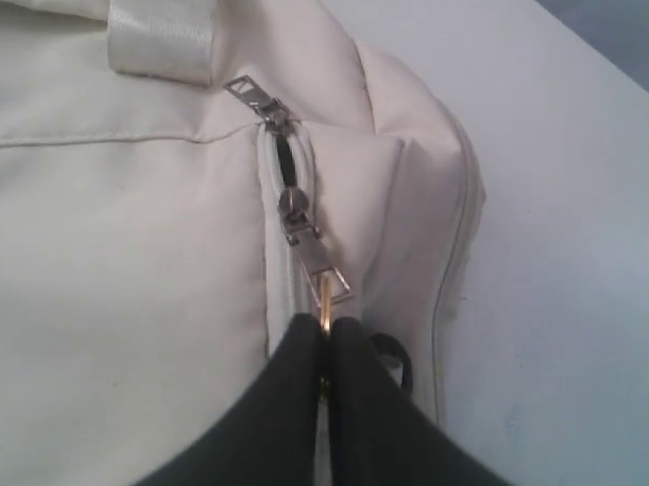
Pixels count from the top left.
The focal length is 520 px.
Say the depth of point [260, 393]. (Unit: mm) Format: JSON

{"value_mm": 85}

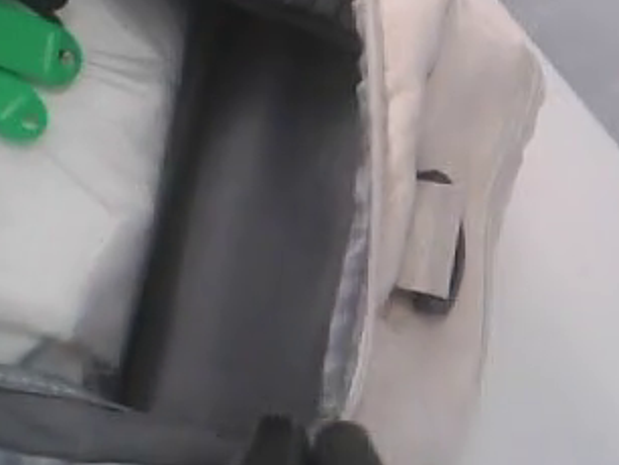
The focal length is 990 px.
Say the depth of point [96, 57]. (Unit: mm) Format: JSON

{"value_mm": 365}

